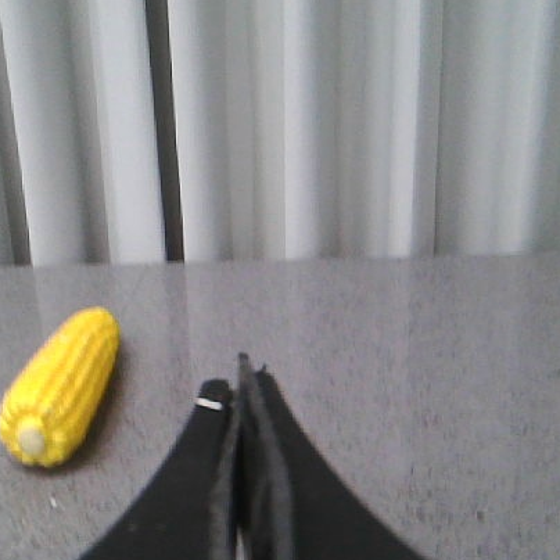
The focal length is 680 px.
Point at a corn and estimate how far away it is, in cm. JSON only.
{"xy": [49, 404], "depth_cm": 38.1}
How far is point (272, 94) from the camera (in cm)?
70.2
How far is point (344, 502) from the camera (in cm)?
7.6
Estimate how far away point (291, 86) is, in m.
0.69
